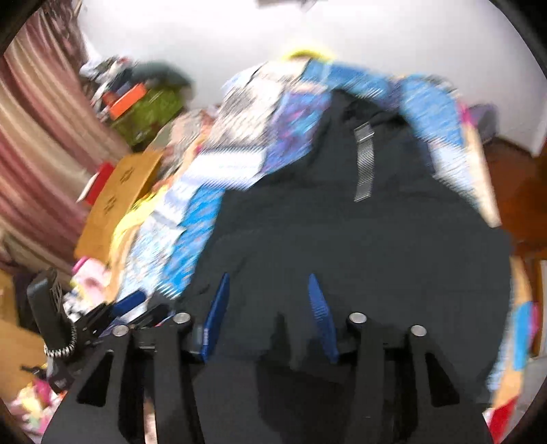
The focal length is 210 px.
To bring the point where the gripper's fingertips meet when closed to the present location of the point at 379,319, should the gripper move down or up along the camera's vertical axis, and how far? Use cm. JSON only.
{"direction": "down", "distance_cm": 6.1}

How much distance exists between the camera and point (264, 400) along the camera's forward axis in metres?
0.171

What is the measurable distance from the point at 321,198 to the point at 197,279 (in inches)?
8.92

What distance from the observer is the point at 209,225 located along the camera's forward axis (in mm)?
411

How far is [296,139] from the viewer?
39.1 centimetres

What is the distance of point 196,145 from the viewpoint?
58.4cm

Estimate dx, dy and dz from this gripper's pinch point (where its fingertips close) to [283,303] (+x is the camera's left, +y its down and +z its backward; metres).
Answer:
(-0.020, 0.057, -0.111)

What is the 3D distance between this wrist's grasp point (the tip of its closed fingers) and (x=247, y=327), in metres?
0.143

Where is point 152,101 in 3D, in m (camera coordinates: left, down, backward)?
(0.774, -0.838, -1.090)

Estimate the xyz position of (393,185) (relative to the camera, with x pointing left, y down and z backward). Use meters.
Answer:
(-0.164, -0.051, -0.233)

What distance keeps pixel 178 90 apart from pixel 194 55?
1.102 ft

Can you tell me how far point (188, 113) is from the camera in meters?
0.877

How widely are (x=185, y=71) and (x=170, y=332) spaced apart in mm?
1681

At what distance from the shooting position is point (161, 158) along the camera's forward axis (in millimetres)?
674

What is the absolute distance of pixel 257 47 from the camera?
94.1 cm

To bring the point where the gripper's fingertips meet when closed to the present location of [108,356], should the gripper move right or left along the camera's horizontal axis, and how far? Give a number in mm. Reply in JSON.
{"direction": "left", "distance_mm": 63}

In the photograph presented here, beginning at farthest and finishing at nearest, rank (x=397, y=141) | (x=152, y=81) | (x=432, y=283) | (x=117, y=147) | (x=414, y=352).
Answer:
(x=117, y=147), (x=152, y=81), (x=397, y=141), (x=432, y=283), (x=414, y=352)

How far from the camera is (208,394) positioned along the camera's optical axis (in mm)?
188

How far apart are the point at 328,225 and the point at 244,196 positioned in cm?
16.9

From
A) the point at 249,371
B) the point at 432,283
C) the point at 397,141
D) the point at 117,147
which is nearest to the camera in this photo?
the point at 432,283

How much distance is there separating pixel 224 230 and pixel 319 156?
0.200 metres

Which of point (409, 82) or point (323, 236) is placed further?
point (409, 82)

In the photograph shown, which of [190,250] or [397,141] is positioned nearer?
[397,141]

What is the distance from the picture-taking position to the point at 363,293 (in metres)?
0.208

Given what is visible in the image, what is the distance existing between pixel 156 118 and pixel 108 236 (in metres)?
0.999

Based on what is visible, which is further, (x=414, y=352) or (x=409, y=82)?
(x=409, y=82)

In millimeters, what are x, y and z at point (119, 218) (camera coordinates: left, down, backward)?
(496, -23, -584)
